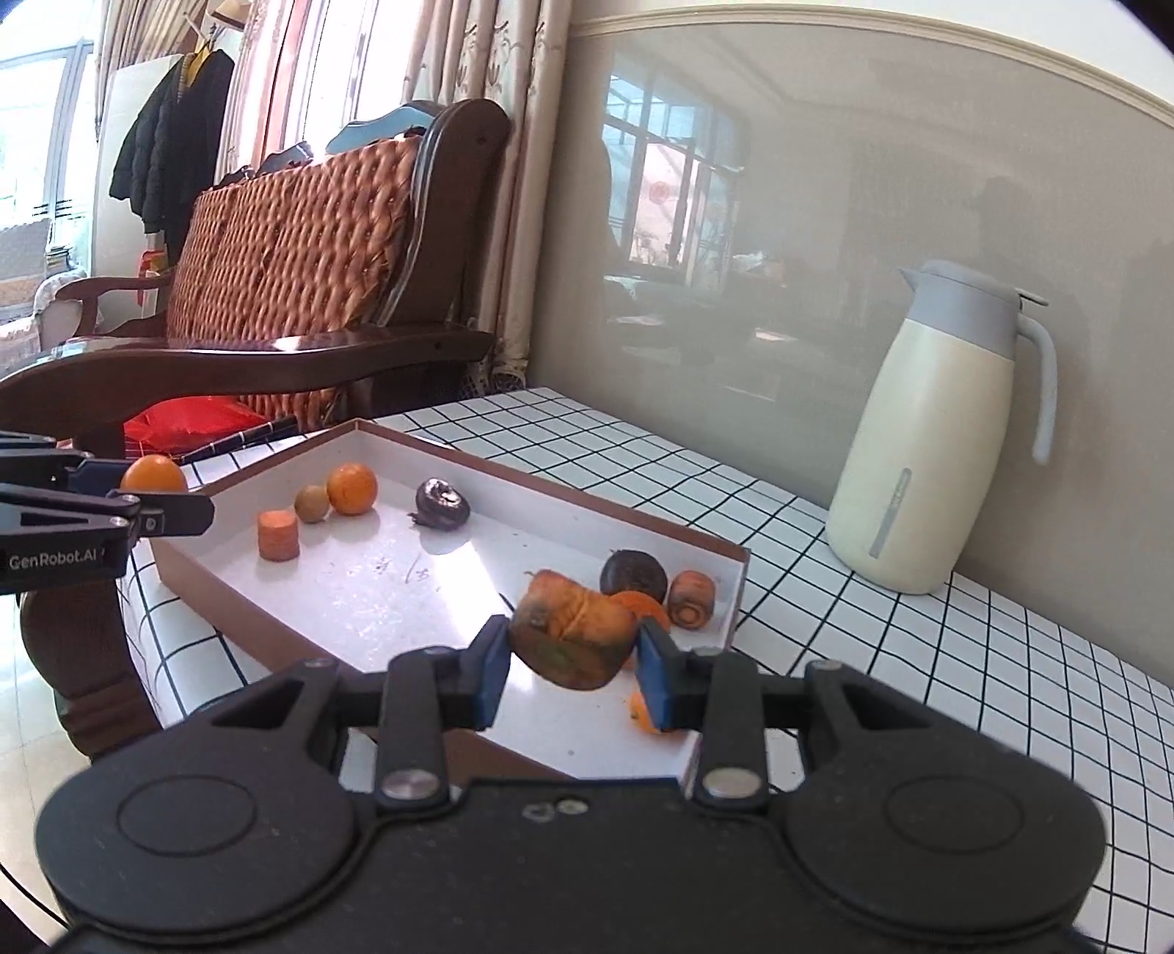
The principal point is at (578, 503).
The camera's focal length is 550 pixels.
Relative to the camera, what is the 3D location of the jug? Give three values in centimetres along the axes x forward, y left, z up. (36.4, -26.4, 1.2)
